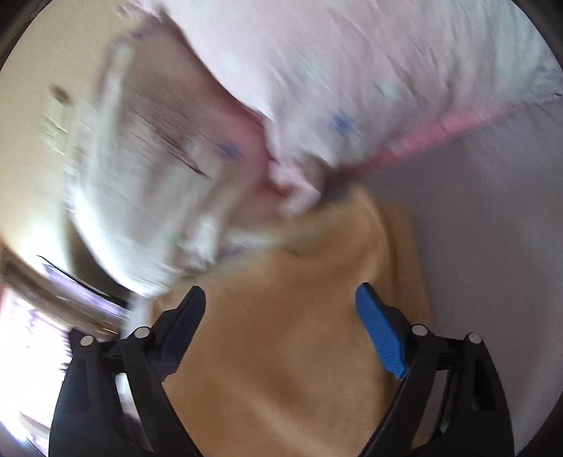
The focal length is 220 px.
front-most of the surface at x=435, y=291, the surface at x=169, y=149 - the surface at x=435, y=291
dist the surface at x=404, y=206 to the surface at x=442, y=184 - 3.9 cm
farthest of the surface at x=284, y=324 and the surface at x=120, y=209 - the surface at x=120, y=209
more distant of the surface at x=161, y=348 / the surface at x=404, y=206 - the surface at x=404, y=206
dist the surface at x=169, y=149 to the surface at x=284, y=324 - 20.1 cm
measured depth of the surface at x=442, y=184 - 13.2 cm
